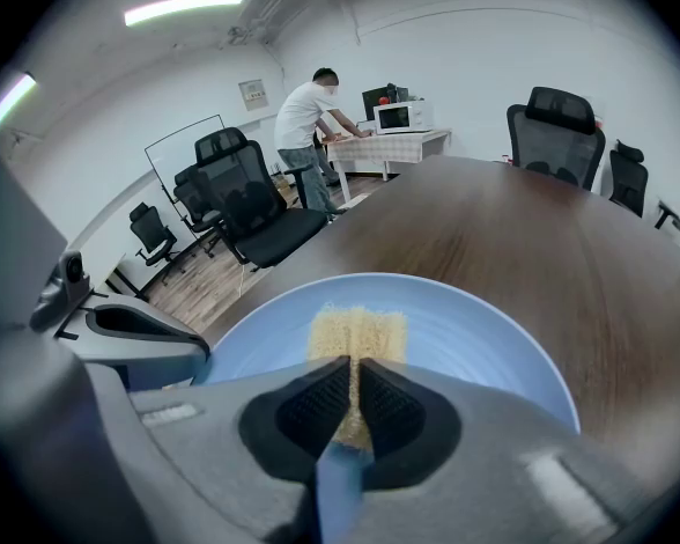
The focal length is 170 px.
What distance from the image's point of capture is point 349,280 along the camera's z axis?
0.456 ft

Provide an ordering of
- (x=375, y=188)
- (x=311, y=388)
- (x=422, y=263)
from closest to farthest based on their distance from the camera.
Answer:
(x=311, y=388)
(x=422, y=263)
(x=375, y=188)

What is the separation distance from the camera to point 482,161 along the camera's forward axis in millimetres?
368

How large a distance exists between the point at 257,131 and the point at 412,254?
3.858 meters

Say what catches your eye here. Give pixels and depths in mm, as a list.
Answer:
- soft yellow sponge [359,323]: 121 mm

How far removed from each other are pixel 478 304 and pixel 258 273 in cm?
177.7

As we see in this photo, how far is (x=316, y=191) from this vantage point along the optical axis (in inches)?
57.80

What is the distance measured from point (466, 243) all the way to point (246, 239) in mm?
1221

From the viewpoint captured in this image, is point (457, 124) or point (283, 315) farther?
point (457, 124)

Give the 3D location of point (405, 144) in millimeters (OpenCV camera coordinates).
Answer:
(512, -1030, 1169)

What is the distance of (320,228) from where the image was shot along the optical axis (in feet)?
3.468

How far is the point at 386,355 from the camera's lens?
108 millimetres

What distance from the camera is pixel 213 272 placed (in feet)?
6.188

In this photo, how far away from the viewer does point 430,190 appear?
0.291 m

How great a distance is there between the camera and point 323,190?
151.9 cm

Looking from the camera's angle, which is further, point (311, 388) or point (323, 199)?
point (323, 199)

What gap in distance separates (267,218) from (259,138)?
2747 mm

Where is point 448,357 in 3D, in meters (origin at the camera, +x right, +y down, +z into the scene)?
(0.076, 0.061, 0.104)
